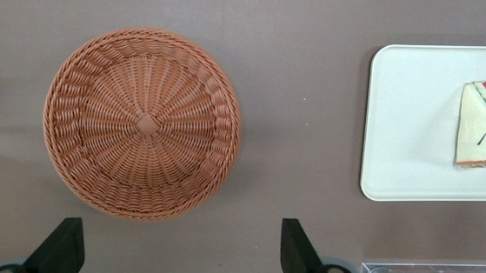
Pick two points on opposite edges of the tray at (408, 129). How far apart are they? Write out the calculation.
True span ≈ 26.7 cm
Edges: (422, 45), (422, 200)
Span in pixels = 200 − 45 = 155 px
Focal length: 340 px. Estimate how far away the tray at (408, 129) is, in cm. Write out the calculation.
Distance = focal length × true span / span in pixels = 340 × 26.7 / 155 = 58.6 cm
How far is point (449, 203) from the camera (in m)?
0.595
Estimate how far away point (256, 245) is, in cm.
59.8
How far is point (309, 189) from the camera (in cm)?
58.3
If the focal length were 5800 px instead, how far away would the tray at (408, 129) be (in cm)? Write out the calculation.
Distance = focal length × true span / span in pixels = 5800 × 26.7 / 155 = 999.1 cm
